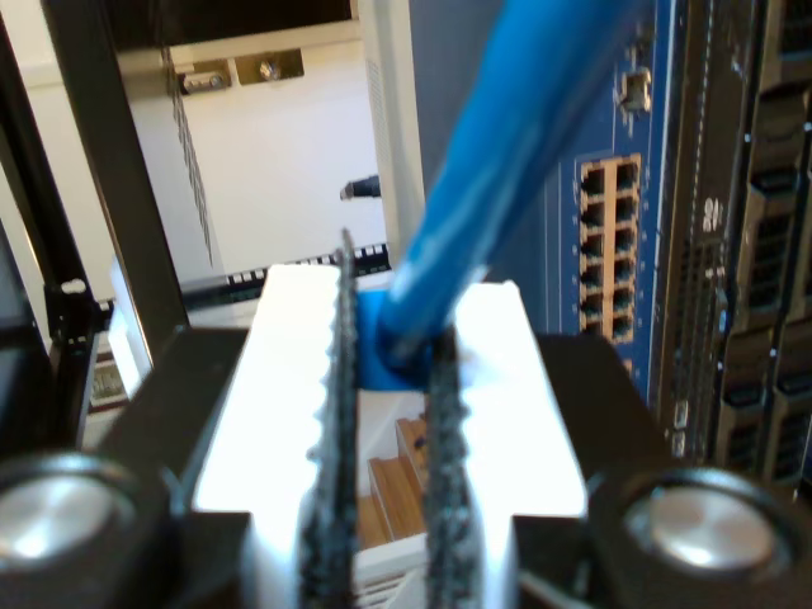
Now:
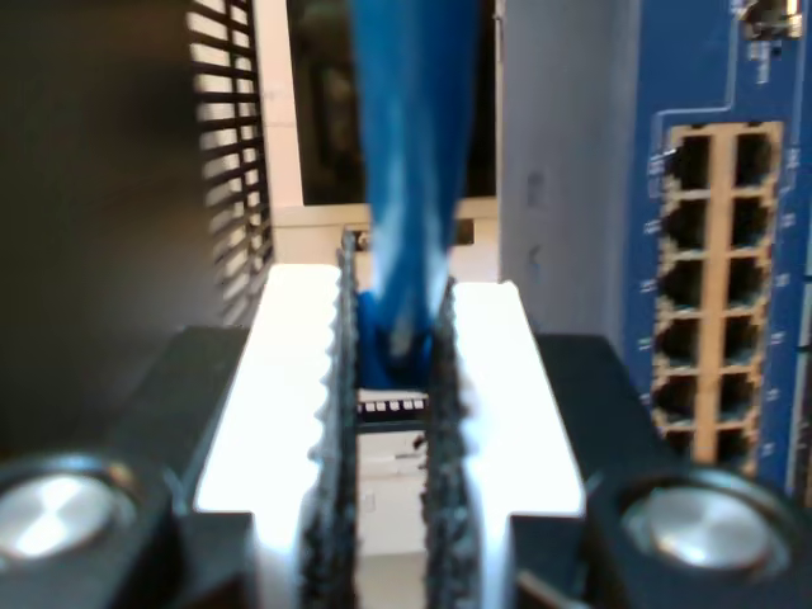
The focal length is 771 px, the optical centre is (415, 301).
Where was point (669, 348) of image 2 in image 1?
[582, 284]
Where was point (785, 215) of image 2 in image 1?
[644, 204]
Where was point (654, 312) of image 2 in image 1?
[574, 268]
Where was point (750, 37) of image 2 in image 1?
[623, 111]
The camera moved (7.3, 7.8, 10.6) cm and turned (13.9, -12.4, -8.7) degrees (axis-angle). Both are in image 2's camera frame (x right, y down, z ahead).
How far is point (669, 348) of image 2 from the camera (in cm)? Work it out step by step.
Same point in image 1: (582, 284)
Lens distortion: small
Without the rotation = (582, 284) rotated by (-13.9, 12.4, 8.7) degrees = (762, 522)
Disparity in y = 522 - 348 = 174 px
Pixels from centre = 522 - 301 = 221 px
Depth = (focal length × move down - pixels from centre × move ahead) / disparity = (771 × 7.8 - 221 × 10.6) / 174 = (6013.8 - 2342.6) / 174 = 3671.2 / 174 = 21.1 cm
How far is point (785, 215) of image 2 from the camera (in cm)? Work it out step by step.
Same point in image 1: (644, 204)
Lens distortion: small
Without the rotation = (644, 204) rotated by (-13.9, 12.4, 8.7) degrees = (842, 445)
Disparity in y = 445 - 215 = 230 px
Pixels from centre = 445 - 301 = 144 px
Depth = (focal length × move down - pixels from centre × move ahead) / disparity = (771 × 7.8 - 144 × 10.6) / 230 = (6013.8 - 1526.4) / 230 = 4487.4 / 230 = 19.5 cm
